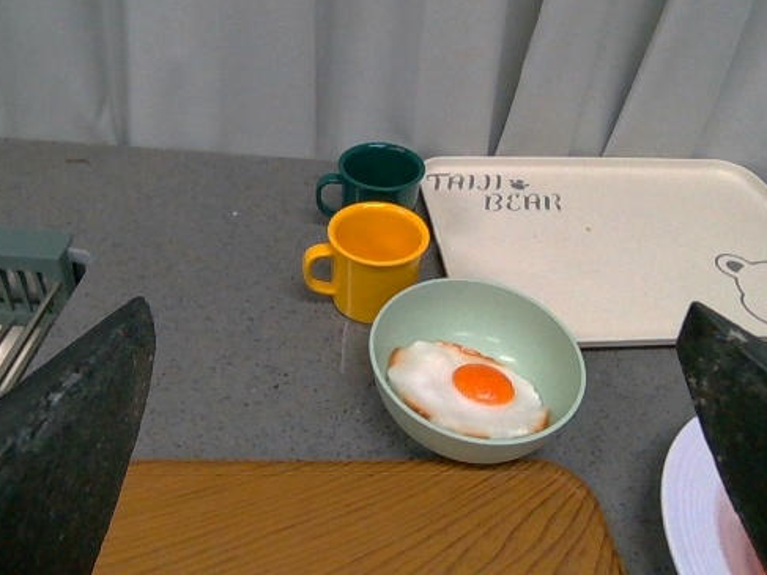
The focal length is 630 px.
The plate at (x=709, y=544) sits 33cm from the gripper's fingertips.
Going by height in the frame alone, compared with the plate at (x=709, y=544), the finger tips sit higher.
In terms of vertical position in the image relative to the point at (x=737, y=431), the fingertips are further up.
